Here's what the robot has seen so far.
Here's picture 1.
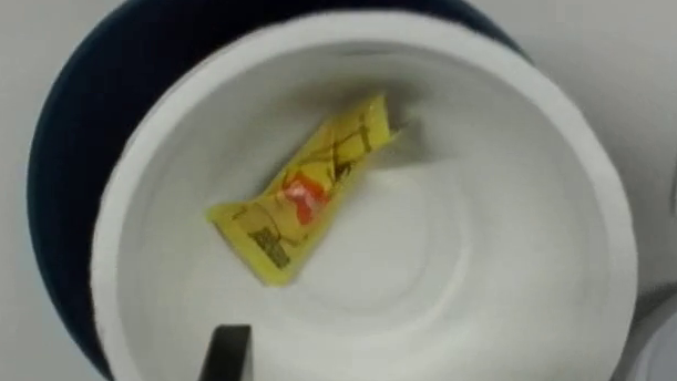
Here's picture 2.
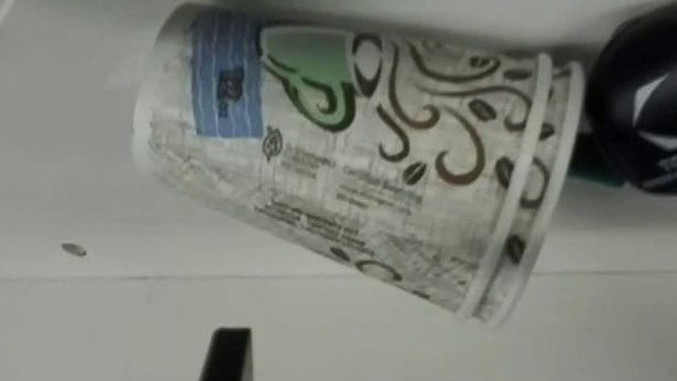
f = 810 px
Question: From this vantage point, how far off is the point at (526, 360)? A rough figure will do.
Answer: 14 inches

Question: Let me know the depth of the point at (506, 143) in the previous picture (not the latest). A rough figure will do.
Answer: 10 inches

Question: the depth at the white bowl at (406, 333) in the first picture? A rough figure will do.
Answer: 11 inches

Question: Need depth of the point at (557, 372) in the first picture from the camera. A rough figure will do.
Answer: 10 inches

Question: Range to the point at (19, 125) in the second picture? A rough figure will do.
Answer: 14 inches

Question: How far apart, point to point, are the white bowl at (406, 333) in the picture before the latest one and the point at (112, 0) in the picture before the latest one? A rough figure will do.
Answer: 6 inches

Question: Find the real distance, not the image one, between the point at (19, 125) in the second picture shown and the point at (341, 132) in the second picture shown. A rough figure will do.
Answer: 7 inches

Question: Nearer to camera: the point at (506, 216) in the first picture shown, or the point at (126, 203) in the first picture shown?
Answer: the point at (126, 203) in the first picture shown

